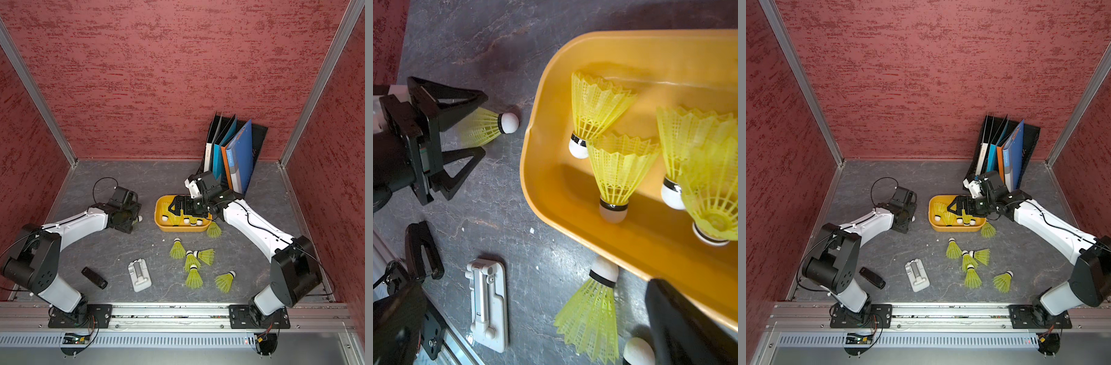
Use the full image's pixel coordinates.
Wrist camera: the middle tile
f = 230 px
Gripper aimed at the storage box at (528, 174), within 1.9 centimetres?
No
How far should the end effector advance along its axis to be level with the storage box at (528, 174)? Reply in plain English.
Counting only the direction the gripper points, the storage box at (528, 174) is ahead of the jaw tips by 15.0 centimetres.
